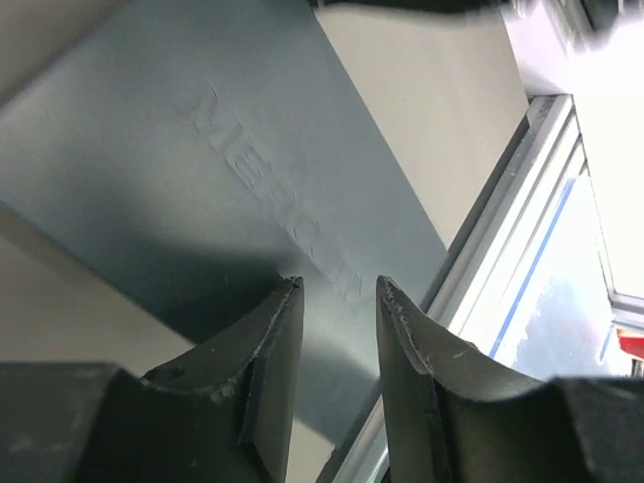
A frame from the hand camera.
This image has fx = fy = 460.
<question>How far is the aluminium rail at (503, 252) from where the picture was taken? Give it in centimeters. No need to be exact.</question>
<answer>Approximately 32 centimeters.</answer>
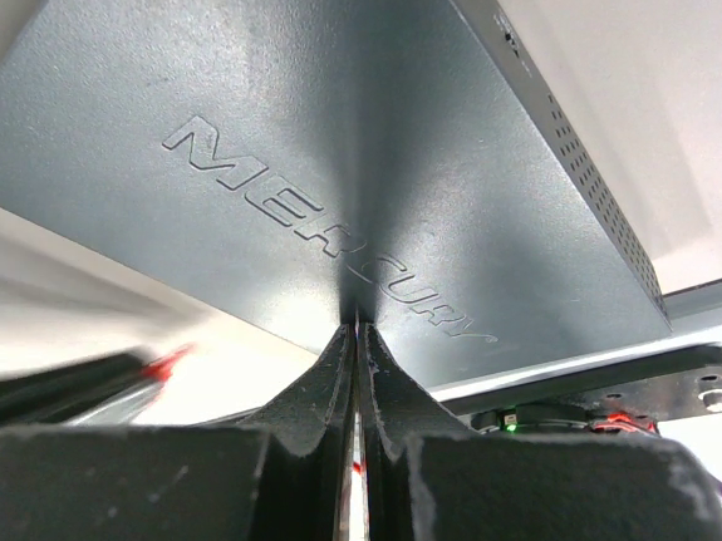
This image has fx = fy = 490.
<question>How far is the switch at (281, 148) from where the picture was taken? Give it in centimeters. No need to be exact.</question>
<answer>Approximately 9 centimeters.</answer>
